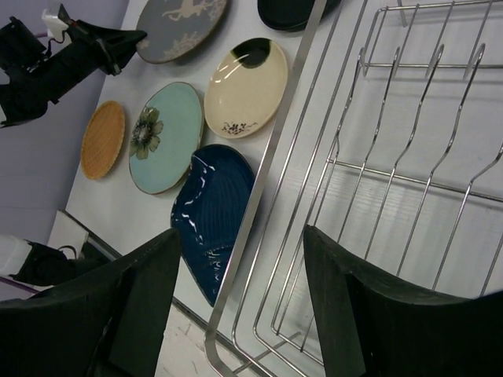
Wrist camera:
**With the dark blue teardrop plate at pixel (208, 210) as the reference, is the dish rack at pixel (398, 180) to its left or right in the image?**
right

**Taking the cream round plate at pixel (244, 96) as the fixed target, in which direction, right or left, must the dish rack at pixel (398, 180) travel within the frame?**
left

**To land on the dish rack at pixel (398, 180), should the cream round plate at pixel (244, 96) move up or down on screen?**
down

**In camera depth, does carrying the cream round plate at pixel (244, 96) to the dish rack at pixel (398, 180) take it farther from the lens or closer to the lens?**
closer

